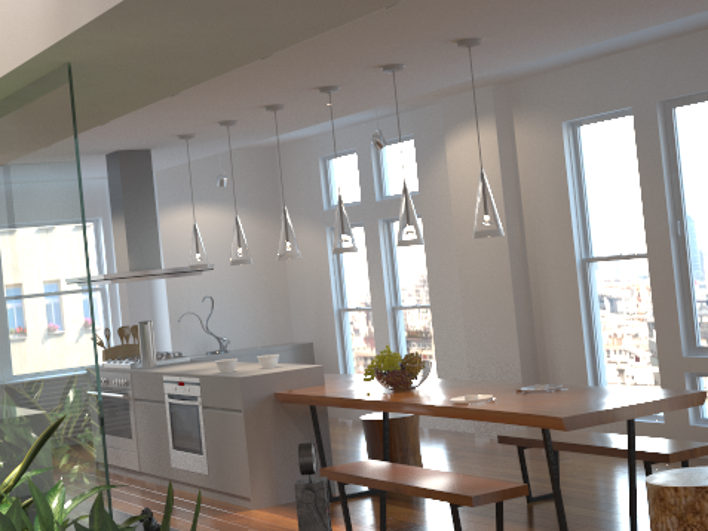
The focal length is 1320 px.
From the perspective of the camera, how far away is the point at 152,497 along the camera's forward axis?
360 inches

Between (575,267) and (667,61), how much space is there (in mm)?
1713

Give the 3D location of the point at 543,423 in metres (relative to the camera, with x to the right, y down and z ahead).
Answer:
(0.86, 0.72, 5.99)

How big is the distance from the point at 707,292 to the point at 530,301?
1.75 metres

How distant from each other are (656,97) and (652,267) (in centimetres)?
113

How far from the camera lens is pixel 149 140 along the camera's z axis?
384 inches

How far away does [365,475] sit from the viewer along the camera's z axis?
6774 millimetres

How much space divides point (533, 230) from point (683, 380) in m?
1.78

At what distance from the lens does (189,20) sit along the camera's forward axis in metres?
4.02

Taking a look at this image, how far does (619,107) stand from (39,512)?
5708mm

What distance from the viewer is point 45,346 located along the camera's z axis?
5036 mm

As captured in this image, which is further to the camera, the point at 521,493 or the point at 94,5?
the point at 521,493

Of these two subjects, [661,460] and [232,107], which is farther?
[232,107]

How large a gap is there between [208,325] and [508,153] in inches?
164

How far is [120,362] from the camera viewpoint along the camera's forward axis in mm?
10307

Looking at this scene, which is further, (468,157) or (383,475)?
(468,157)

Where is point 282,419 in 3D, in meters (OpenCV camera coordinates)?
(-0.45, 0.97, 8.41)

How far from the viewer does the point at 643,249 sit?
896 cm

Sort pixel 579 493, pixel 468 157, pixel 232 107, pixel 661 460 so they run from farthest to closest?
1. pixel 468 157
2. pixel 232 107
3. pixel 579 493
4. pixel 661 460

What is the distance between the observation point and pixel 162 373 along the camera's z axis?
9395 millimetres

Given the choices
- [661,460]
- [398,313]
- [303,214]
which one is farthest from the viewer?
[303,214]

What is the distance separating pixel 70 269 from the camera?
15.4 ft

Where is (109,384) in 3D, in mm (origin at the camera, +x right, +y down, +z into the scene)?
(-1915, 933, 10369)
